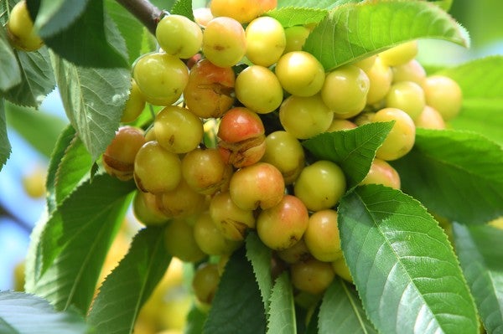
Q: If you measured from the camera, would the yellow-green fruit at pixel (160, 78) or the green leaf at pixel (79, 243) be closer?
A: yellow-green fruit
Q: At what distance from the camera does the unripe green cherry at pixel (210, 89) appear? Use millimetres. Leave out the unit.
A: 432
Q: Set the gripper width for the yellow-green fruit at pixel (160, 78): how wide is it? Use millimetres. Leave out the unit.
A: 21
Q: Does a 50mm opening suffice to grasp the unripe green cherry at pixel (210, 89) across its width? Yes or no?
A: yes
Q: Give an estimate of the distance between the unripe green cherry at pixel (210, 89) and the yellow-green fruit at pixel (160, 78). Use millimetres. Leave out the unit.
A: 20
